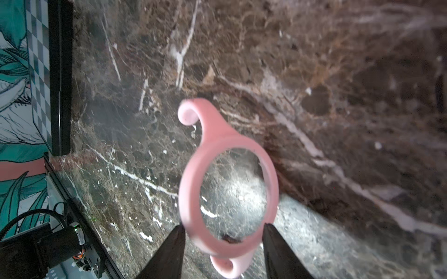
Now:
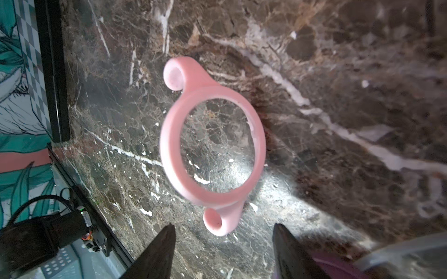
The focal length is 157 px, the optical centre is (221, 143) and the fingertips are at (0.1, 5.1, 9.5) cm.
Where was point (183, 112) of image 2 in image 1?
[205, 162]
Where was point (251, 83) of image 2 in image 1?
[265, 127]
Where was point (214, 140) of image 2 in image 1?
[224, 176]
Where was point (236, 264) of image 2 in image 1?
out of view
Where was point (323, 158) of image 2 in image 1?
[336, 209]
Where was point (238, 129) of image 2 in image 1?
[249, 169]
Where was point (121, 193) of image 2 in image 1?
[120, 213]
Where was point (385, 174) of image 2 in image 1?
[398, 233]
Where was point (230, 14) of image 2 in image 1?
[246, 63]
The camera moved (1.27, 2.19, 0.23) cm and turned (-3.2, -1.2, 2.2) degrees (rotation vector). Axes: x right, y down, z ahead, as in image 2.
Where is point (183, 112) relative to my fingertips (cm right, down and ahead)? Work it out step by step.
In image 1: (205, 162)
Lens distortion: small, but non-square pixels can throw off triangulation
Depth ≈ 8.2 cm
Right of the camera = (x - centre x) × depth / focal length = (183 - 221) × 8.2 / 157 = -2.0 cm
Down from the camera = (y - centre y) × depth / focal length = (112 - 143) × 8.2 / 157 = -1.6 cm
Offset = (right, down, depth) - fingertips = (-2.0, -1.6, 8.2) - (0.1, 5.1, 9.5) = (-2.1, -6.7, -1.3) cm
Between the fingers? no
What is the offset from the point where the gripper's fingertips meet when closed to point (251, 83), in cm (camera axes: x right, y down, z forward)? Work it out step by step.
In image 1: (265, 127)
Lens distortion: small
Without the rotation = (265, 127) rotated by (3.2, 1.2, -2.2) degrees = (268, 116)
Disparity in y = 116 - 83 = 33 px
Pixels from centre = 116 - 143 = -27 px
Depth = (focal length × move down - pixels from centre × move ahead) / disparity = (157 × 2.19 - (-27) × 0.23) / 33 = (343.83 - (-6.21)) / 33 = 350.04 / 33 = 10.6 cm
Right of the camera ≈ 2.1 cm
Down from the camera ≈ -3.8 cm
Offset = (right, down, depth) - fingertips = (2.1, -3.8, 10.6) - (0.1, 5.1, 9.5) = (2.0, -8.9, 1.1) cm
Between the fingers? no
